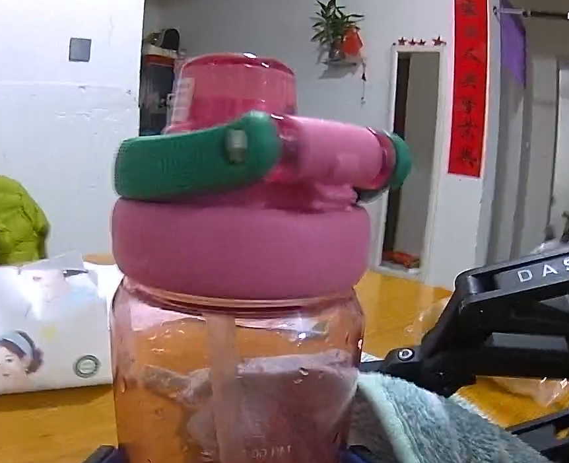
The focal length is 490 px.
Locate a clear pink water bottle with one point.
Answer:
[238, 401]

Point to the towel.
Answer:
(426, 434)

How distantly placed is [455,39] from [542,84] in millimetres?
1339

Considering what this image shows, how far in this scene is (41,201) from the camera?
157.4cm

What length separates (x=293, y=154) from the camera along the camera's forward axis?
0.10 metres

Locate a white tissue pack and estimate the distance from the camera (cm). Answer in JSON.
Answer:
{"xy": [4, 332], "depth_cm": 28.9}

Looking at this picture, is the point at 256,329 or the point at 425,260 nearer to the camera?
the point at 256,329

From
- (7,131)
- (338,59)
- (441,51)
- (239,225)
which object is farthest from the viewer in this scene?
(338,59)

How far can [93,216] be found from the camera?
1.75m

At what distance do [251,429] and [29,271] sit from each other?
28.7 centimetres

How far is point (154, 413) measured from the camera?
4.22 inches

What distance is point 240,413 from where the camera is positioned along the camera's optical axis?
104mm

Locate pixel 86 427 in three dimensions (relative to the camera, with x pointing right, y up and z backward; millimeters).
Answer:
(-123, -118, -269)

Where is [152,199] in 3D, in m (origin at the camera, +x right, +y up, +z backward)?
(-0.028, 0.007, -0.104)

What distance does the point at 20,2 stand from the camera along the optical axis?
1421 mm

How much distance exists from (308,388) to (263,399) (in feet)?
0.04

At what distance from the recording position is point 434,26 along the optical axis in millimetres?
2722

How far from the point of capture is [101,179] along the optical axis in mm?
1772

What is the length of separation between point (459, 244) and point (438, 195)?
0.31 m

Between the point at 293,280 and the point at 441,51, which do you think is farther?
the point at 441,51
